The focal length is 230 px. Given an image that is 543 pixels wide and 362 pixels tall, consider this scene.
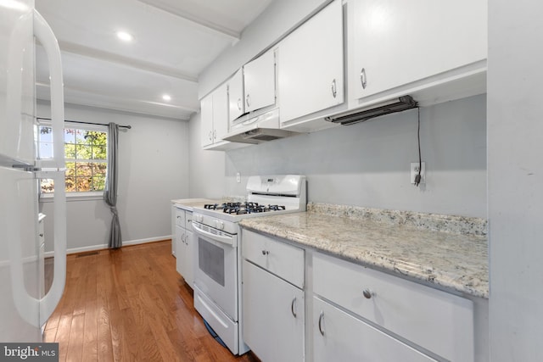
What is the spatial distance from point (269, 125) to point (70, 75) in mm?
2874

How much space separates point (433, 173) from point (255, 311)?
1.28 m

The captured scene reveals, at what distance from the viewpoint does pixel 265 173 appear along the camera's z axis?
7.95ft

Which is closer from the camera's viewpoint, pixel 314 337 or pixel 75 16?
pixel 314 337

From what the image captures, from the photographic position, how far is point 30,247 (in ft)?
1.90

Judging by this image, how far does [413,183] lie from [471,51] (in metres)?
0.66

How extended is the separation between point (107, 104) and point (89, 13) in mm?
2444

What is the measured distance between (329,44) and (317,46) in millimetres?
95

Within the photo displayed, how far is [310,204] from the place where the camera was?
6.19 feet

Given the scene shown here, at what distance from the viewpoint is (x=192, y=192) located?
15.4ft

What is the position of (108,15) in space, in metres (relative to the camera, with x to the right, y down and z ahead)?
(-1.33, -1.34, 1.91)

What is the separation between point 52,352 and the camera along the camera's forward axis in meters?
0.62

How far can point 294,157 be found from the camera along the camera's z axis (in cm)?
207

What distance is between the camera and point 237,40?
7.07ft

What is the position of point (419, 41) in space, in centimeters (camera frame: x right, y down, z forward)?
(62, -58, 98)

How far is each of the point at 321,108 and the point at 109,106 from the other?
4.10m

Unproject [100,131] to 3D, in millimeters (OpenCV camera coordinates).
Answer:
(-3012, -867, 4129)

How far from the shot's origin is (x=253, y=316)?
147cm

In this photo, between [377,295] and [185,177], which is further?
[185,177]

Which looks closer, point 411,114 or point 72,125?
point 411,114

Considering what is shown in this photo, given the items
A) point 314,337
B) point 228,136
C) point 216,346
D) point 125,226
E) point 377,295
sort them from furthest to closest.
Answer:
1. point 125,226
2. point 228,136
3. point 216,346
4. point 314,337
5. point 377,295

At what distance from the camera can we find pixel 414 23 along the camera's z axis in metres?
0.99

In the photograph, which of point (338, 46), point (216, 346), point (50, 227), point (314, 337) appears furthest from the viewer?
point (50, 227)
